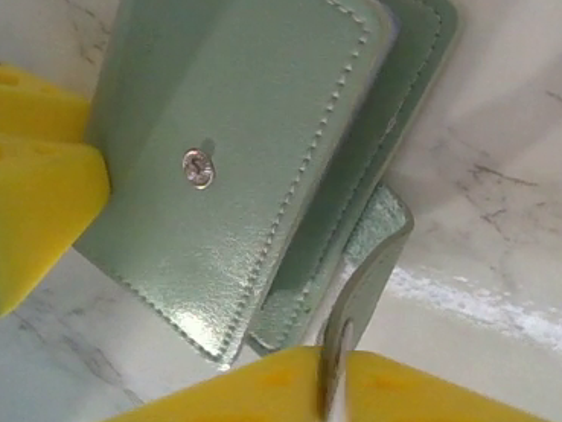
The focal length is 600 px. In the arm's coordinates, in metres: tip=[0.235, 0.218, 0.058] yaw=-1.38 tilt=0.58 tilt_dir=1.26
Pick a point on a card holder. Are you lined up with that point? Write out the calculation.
Card holder: pixel (271, 63)
Going straight down, the gripper lands at: (438, 278)
Offset right in the image: about -0.024 m
Offset up in the image: about 0.048 m
Image right, in the arm's axes = (cos(yaw), sin(yaw)) = (cos(-1.38), sin(-1.38)) = (0.190, -0.982)
Image up, in the arm's axes = (-sin(yaw), cos(yaw)) = (0.982, 0.190)
Move = offset right * image right + offset up * image up = -0.024 * (0.190, -0.982) + 0.048 * (0.982, 0.190) = (0.043, 0.033) m
Goal = tip + move = (0.235, 0.218) + (0.043, 0.033) = (0.278, 0.251) m
Length of the move = sqrt(0.043^2 + 0.033^2) = 0.054 m
Lined up (within 0.02 m)? 0.054 >= 0.02, so no
